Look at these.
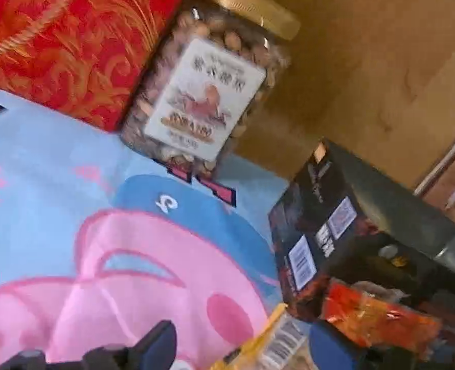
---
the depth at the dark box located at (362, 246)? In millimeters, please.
about 211 mm
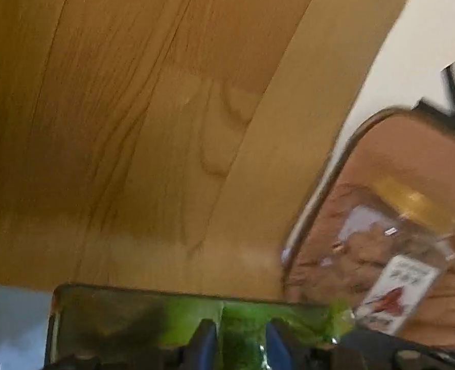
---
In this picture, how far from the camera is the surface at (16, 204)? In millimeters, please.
about 296 mm
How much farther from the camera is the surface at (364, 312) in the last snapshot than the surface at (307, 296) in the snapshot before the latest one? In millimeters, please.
84 mm
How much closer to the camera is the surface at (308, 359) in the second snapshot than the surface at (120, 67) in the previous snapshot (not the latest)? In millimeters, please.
189 mm
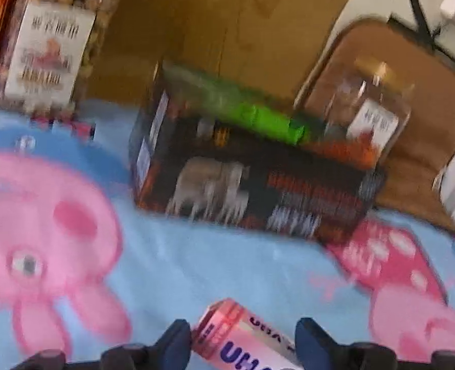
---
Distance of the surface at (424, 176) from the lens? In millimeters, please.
about 671 mm
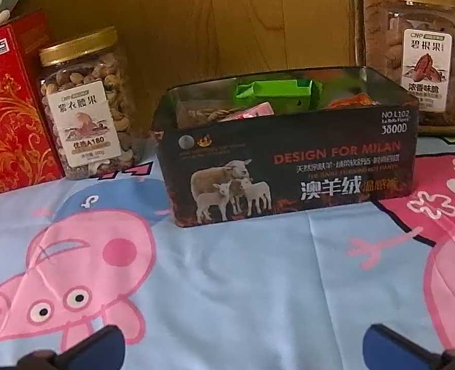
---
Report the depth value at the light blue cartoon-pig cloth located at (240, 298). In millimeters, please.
about 236 mm
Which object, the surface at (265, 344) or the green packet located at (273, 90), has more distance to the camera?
the green packet located at (273, 90)
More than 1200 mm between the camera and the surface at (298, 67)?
no
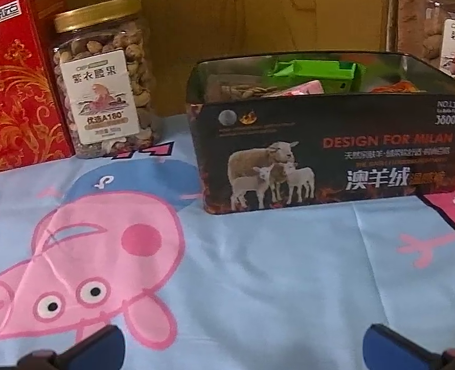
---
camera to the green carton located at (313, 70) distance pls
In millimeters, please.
about 308 mm
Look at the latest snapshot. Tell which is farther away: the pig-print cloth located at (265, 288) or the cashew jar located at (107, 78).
the cashew jar
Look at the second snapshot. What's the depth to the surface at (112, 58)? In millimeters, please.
about 272 mm
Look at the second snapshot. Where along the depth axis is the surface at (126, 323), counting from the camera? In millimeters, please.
about 187 mm
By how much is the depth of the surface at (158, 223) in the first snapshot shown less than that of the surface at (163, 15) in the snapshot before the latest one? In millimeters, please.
215 mm
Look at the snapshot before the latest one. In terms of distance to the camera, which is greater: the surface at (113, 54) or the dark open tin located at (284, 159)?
the surface at (113, 54)
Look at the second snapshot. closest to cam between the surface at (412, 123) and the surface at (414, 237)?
the surface at (414, 237)
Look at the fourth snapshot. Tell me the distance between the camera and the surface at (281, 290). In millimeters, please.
about 236 mm
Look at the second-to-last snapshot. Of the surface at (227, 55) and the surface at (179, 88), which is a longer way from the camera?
the surface at (227, 55)
